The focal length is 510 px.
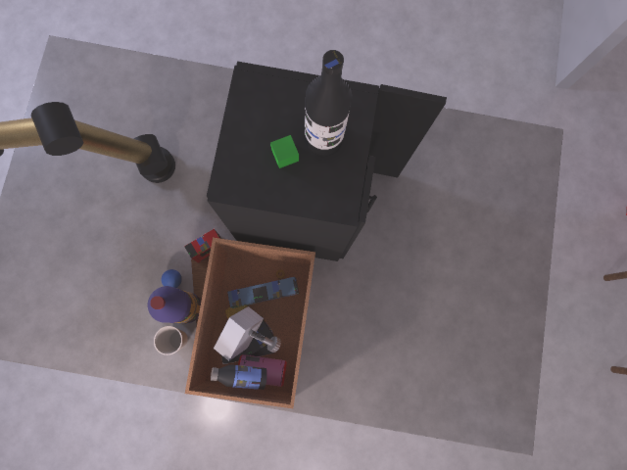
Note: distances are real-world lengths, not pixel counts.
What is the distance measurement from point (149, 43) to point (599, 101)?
6.755ft

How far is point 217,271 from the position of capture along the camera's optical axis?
1371mm

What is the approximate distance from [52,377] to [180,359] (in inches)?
36.24

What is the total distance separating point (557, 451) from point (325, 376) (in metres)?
1.212

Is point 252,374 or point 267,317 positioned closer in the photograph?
point 252,374

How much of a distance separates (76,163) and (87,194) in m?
0.104

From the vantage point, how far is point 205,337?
132.3 centimetres

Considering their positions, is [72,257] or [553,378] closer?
[72,257]

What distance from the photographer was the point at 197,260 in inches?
57.16

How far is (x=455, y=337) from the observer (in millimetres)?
1465

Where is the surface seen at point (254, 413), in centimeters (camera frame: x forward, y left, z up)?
(202.8, 23.6, -71.2)

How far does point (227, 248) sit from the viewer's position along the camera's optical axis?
1.373 meters

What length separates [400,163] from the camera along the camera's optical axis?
141.4 centimetres

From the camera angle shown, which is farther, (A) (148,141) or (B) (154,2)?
(B) (154,2)

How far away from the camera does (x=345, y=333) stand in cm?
145.9

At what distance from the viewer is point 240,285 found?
1.473m

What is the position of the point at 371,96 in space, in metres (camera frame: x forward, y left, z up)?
(1.027, -0.118, 0.280)
